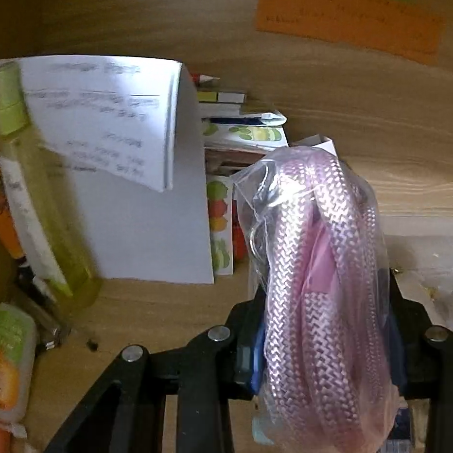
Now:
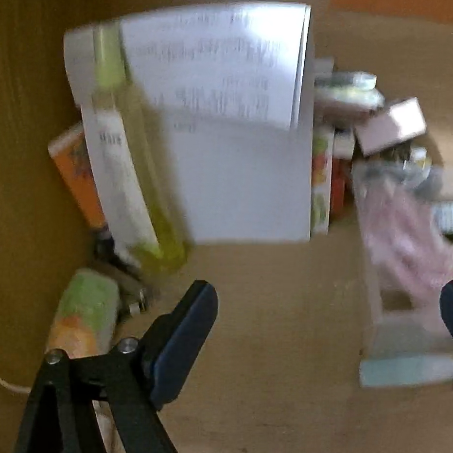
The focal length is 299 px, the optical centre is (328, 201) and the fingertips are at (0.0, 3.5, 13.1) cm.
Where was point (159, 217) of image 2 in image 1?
[66, 258]
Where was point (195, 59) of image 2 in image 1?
[78, 109]
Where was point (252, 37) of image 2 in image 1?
[125, 92]
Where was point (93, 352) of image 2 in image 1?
[16, 387]
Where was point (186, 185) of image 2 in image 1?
[91, 224]
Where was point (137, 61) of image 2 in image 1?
[33, 105]
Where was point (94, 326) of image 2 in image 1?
[15, 361]
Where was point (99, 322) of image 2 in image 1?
[19, 358]
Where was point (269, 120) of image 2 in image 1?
[144, 181]
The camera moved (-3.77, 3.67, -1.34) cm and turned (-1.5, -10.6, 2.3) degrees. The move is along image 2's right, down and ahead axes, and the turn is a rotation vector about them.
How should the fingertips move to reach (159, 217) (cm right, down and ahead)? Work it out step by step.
In image 1: (66, 258)
Lens distortion: too large to triangulate
Depth ≈ 22.6 cm
Right of the camera ≈ -14.5 cm
Down from the camera ≈ 1.4 cm
Offset = (right, down, depth) - fingertips = (-14.5, 1.4, 22.6) - (0.0, 3.5, 13.1) = (-14.5, -2.1, 9.5) cm
Between the fingers? no
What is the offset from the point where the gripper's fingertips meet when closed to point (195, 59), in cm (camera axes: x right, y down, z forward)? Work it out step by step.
In image 1: (78, 109)
Lens distortion: noticeable, but triangulation still works here
With the camera's turn undone = (78, 109) rotated by (1.5, 10.6, -2.3) degrees = (156, 120)
Shift in y = 120 - 59 = 61 px
Pixels from centre = 120 - 201 = -81 px
Depth = (focal length * move down - pixels from centre * move ahead) / shift = (299 * 3.67 - (-81) * (-1.34)) / 61 = (1097.33 - 108.54) / 61 = 988.79 / 61 = 16.2 cm
Right of the camera ≈ -8.6 cm
Down from the camera ≈ -9.1 cm
Offset = (right, down, depth) - fingertips = (-8.6, -9.1, 16.2) - (0.0, 3.5, 13.1) = (-8.6, -12.6, 3.1) cm
Between the fingers? no
